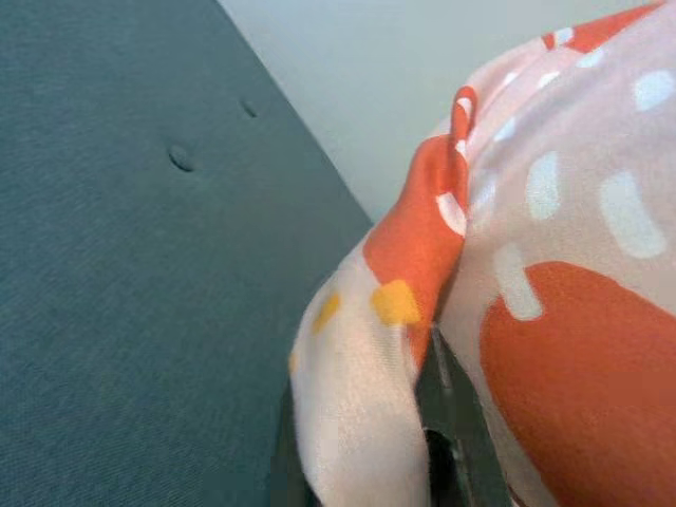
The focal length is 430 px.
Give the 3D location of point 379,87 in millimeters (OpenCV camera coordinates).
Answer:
(61, -260, 682)

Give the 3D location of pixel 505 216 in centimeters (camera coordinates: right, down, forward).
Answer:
(3.9, -0.8, 10.1)

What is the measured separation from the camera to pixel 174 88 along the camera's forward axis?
0.38 metres

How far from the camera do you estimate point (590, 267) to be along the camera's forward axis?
8.4 cm

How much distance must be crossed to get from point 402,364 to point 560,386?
0.03 meters

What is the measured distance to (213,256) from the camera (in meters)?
0.30

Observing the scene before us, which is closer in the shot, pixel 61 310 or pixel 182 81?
pixel 61 310

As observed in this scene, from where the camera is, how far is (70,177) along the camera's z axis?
0.728 ft

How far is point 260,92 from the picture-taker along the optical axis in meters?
0.60

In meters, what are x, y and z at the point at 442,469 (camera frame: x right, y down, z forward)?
(0.015, 0.033, 0.064)

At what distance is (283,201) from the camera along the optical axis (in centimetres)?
46.8

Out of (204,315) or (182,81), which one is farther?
(182,81)

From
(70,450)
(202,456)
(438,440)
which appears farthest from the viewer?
(202,456)

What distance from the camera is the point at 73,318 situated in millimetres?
183

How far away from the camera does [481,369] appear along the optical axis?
8.5 cm

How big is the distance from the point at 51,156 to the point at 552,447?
0.25 meters

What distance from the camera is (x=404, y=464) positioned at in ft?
0.21

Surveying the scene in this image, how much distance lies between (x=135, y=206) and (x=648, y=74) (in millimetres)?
249

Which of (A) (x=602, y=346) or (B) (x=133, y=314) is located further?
(B) (x=133, y=314)

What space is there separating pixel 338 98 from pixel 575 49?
60.5 centimetres

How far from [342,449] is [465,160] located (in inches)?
3.24

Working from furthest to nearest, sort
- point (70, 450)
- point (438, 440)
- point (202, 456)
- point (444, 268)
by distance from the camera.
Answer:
point (202, 456) → point (70, 450) → point (444, 268) → point (438, 440)
